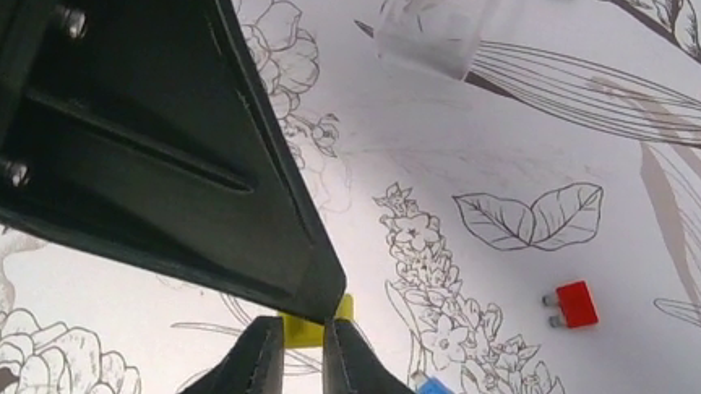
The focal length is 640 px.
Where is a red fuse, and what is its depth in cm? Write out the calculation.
Pixel: (573, 299)
Edge pixels: (563, 288), (576, 326)
Span in the image = sqrt((576 - 563)^2 + (326 - 288)^2) = 40 px
Physical span ≈ 1.7 cm
Depth = focal length * physical span / span in the image = 640 * 1.7 / 40 = 27.2 cm
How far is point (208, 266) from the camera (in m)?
0.137
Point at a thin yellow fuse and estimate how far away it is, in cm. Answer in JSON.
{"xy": [302, 333], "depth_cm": 15.2}
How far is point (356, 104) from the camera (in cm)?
32.8
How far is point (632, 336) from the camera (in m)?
0.265
